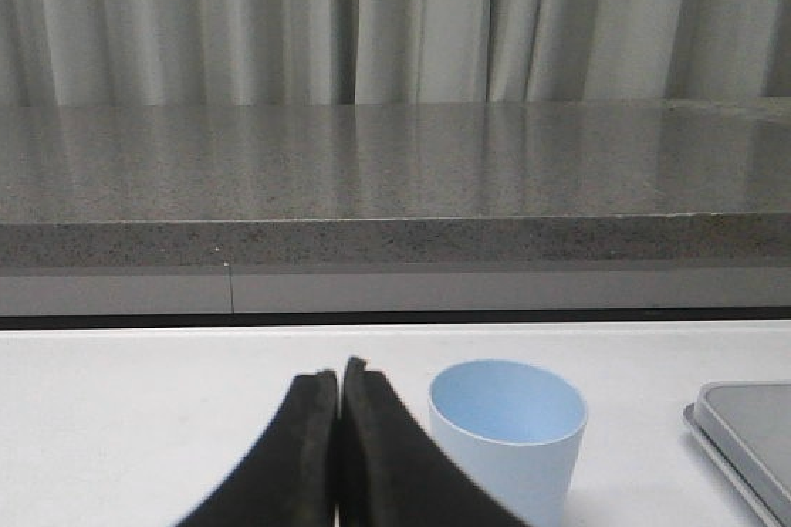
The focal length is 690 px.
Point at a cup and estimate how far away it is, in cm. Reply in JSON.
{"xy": [509, 419], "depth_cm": 37.3}
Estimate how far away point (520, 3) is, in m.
1.094
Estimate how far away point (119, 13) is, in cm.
112.0
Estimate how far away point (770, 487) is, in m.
0.352
